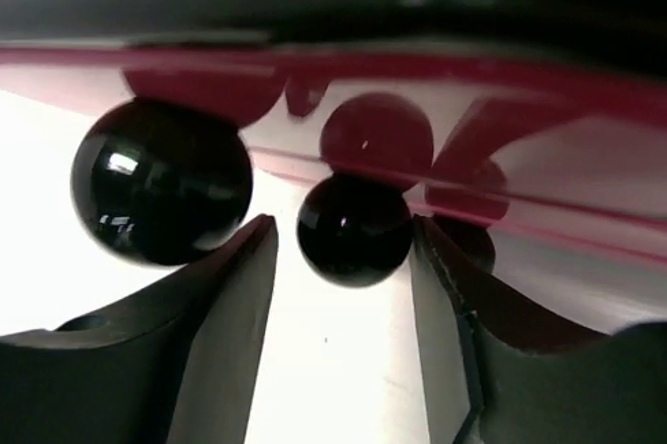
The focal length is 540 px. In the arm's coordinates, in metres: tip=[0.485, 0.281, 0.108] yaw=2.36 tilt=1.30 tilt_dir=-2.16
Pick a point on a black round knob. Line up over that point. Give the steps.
Black round knob: at (163, 172)
Going straight down, the gripper lands at: (342, 230)
Offset right in the image ≈ 0.017 m (measured in the arm's xy plane; from this camera angle, the point appears left of the landing spot)
Offset up in the image ≈ -0.007 m (measured in the arm's xy plane; from this camera angle, the point appears above the landing spot)
Image right, in the arm's axes = (cos(yaw), sin(yaw)) = (cos(2.36), sin(2.36)) = (-0.710, 0.704)
Image up, in the arm's axes = (-sin(yaw), cos(yaw)) = (-0.704, -0.710)
Move = offset right × image right + offset up × image up = 0.017 × (-0.710, 0.704) + (-0.007) × (-0.704, -0.710) = (-0.007, 0.017) m
Target = tip + move = (0.485, 0.281) + (-0.007, 0.017) = (0.478, 0.298) m
Distance to move = √((-0.007)² + 0.017²) = 0.018 m
Lined up to begin with (within 0.02 m)? 0.018 < 0.02, so yes
